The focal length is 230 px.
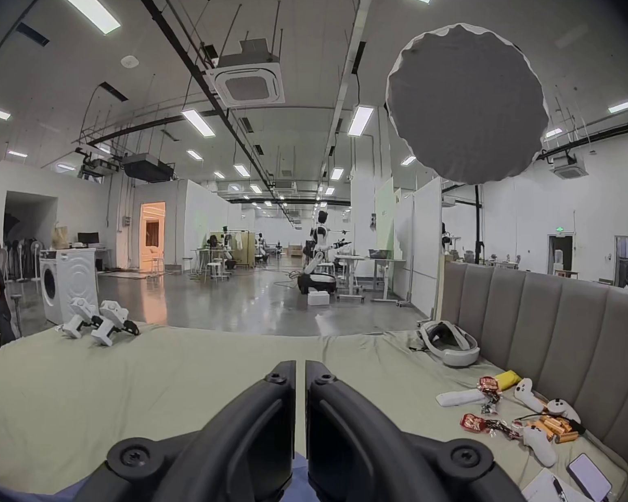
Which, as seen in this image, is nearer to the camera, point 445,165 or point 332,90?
point 445,165

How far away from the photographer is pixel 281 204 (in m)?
7.467

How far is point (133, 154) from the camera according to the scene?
505.6 centimetres

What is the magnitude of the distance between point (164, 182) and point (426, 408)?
27.912ft

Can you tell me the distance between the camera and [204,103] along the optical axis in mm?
4174

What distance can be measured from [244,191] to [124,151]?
4455 mm

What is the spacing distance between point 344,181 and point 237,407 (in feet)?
26.253

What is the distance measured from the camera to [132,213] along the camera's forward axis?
20.022 ft

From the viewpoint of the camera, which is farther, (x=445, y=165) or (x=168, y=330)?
(x=445, y=165)

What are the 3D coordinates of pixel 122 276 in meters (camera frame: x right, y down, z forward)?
(-5.398, 0.616, 5.028)

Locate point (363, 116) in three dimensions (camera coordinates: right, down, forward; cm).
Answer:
(99.0, -265.9, 404.2)

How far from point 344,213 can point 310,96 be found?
12.275 ft

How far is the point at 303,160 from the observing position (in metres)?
7.942

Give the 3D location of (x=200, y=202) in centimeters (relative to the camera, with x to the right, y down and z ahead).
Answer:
(-374.2, -168.8, 701.4)

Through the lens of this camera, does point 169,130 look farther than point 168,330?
Yes

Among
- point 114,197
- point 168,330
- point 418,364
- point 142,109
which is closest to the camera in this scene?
point 418,364

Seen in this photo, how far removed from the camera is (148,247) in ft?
20.822

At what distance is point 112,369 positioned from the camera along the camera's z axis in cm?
48.1

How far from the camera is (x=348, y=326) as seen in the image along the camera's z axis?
102.39 inches

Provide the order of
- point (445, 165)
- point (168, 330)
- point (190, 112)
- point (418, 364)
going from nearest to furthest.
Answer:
point (418, 364) → point (168, 330) → point (445, 165) → point (190, 112)

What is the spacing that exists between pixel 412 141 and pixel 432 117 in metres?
0.170

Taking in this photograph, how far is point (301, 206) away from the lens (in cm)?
753.4

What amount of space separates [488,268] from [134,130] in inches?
270.15
